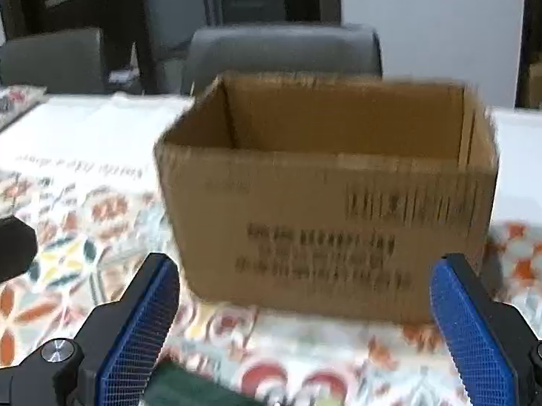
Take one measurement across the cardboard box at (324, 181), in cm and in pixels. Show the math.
True size ≈ 20.3 cm
Edge pixels: (315, 312), (332, 77)
Size in the image = √((332 - 315)² + (312 - 77)²) = 236 px
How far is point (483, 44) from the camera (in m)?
1.383
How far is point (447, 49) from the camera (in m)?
1.421
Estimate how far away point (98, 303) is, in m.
0.370
